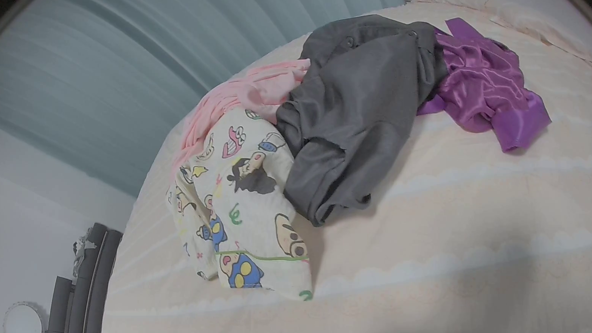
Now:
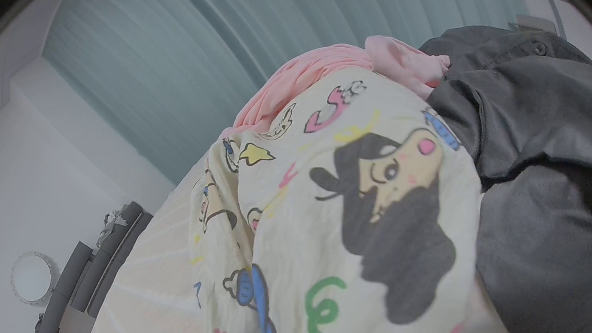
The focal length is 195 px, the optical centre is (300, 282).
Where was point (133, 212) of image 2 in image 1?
[99, 233]
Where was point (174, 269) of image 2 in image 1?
[165, 252]
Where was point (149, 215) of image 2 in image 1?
[115, 230]
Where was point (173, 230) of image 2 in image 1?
[153, 230]
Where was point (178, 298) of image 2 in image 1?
[174, 264]
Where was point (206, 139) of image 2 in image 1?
[151, 144]
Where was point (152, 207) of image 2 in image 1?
[115, 222]
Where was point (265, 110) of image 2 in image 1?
[197, 135]
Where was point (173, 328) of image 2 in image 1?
[175, 280]
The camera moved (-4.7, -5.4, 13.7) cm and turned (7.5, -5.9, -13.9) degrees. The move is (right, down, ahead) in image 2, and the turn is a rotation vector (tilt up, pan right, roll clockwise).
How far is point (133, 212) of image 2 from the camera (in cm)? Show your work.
In image 1: (99, 233)
Lens distortion: too large to triangulate
Depth ≈ 155.1 cm
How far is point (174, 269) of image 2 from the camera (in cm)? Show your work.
In image 1: (165, 252)
Lens distortion: too large to triangulate
Depth ≈ 23.1 cm
